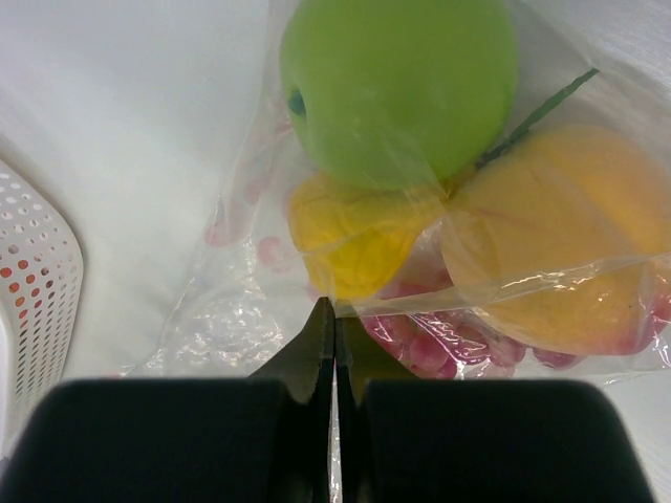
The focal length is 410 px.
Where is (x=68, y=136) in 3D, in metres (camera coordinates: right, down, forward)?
(-0.192, -0.085, 0.288)

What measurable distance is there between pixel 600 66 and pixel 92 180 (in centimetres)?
31.6

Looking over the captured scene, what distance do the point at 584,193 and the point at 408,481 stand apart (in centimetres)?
14.9

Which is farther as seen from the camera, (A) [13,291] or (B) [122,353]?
(B) [122,353]

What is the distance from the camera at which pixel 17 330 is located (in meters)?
0.29

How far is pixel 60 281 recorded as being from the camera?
315 millimetres

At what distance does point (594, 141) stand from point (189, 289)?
0.894 feet

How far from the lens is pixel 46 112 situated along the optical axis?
28.5cm

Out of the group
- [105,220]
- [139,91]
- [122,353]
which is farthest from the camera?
[122,353]

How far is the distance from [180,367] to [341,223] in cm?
26.8

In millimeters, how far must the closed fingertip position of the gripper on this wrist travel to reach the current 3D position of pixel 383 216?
43

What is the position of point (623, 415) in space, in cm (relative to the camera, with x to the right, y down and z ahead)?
(15.5, 8.7, 22.2)

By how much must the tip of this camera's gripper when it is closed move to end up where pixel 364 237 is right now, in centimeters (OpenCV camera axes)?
(1.2, -2.7, 1.7)

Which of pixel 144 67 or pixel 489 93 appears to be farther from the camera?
pixel 144 67

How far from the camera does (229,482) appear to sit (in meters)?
0.03

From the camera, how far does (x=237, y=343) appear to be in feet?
1.04

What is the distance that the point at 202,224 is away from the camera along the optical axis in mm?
276

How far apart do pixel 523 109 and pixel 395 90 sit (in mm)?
69

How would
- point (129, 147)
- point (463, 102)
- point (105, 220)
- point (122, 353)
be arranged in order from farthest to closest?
point (122, 353), point (105, 220), point (129, 147), point (463, 102)

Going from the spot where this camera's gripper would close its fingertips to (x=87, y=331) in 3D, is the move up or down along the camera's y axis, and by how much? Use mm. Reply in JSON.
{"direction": "down", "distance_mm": 55}

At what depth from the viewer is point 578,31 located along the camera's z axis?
15.6 centimetres

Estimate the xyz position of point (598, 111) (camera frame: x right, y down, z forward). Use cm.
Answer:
(10.5, -5.9, 16.5)

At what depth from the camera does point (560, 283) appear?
149 millimetres

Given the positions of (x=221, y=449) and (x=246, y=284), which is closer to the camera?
(x=221, y=449)

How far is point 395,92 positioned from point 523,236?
0.07 meters

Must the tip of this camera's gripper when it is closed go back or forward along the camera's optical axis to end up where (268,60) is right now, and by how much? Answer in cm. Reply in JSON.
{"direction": "forward", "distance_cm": 5.9}

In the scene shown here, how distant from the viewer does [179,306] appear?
32.5cm
